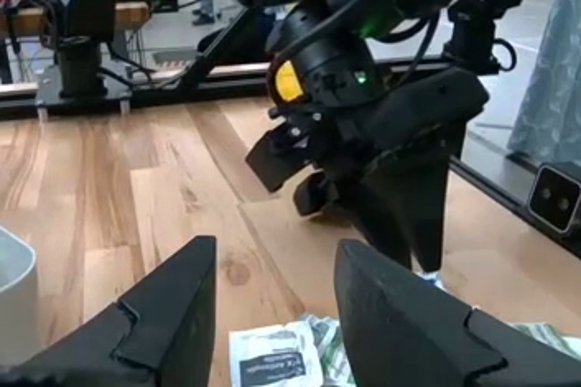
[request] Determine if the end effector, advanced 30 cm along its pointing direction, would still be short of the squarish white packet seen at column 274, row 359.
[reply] No.
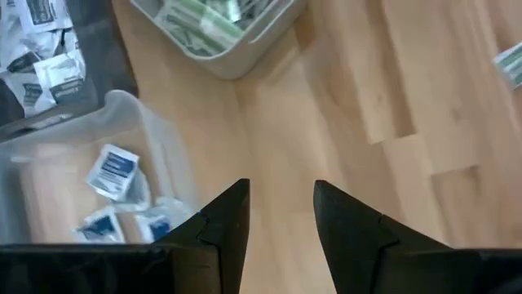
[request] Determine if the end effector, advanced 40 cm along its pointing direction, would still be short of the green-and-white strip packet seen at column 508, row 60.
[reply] No.
